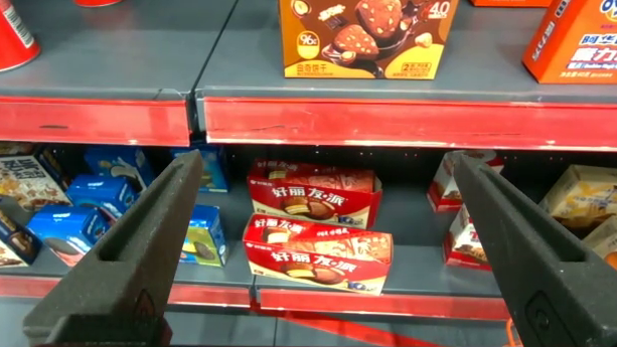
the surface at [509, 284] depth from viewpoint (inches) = 3.6
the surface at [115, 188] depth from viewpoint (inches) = 21.4
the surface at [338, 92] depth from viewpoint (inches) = 10.7
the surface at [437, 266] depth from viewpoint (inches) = 22.5
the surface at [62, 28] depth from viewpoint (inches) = 14.5
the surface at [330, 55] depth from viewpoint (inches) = 10.6
